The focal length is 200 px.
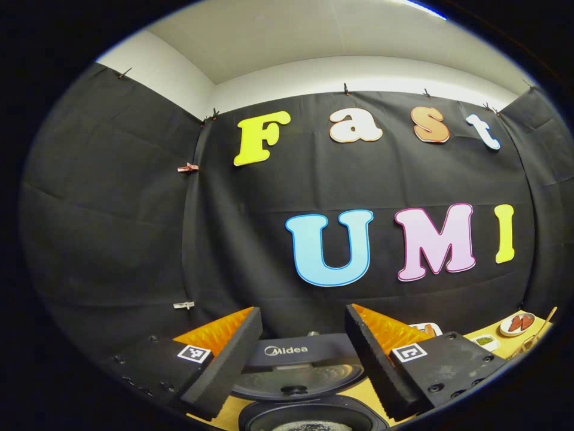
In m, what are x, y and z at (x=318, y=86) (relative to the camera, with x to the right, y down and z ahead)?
(0.160, -0.858, 0.867)

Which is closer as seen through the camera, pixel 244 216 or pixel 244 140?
pixel 244 216

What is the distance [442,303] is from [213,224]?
3.391 ft

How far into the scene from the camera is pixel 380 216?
2.090 feet

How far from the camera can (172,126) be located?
808 mm

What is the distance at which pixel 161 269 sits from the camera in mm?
655

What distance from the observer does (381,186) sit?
65.9 centimetres

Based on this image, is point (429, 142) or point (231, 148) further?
point (231, 148)

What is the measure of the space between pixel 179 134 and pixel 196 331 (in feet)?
3.675

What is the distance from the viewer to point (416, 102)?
660 mm

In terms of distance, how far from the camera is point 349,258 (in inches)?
25.07

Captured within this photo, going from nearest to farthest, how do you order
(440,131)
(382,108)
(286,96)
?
1. (440,131)
2. (382,108)
3. (286,96)

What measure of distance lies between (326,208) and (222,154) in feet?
2.136

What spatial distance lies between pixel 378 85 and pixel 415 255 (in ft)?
3.380

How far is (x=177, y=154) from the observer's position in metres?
0.848

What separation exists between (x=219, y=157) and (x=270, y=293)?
79.8 centimetres

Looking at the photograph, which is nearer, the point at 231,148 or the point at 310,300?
the point at 310,300

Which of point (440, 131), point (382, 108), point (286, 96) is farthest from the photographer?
point (286, 96)

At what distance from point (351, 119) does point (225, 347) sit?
976mm

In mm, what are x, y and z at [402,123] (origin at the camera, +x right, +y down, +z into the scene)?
(527, -497, 676)

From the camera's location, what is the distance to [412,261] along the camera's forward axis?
554 millimetres

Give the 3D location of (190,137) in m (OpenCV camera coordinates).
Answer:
(-0.582, -0.518, 0.945)

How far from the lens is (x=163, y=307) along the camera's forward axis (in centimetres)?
58.5
